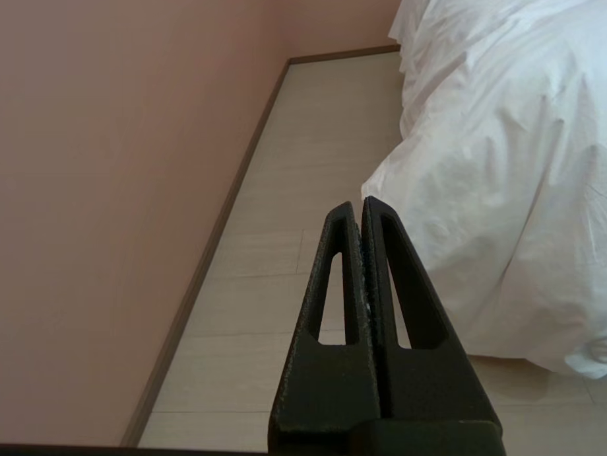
Is pixel (377, 119) set back farther from the camera than pixel (498, 156)? (yes/no)
yes
Report the point-to-point distance between the wall at (63, 188) and pixel (92, 169). Answer in cm.
8.5
distance from camera to the wall at (63, 188) in cm?
71.9
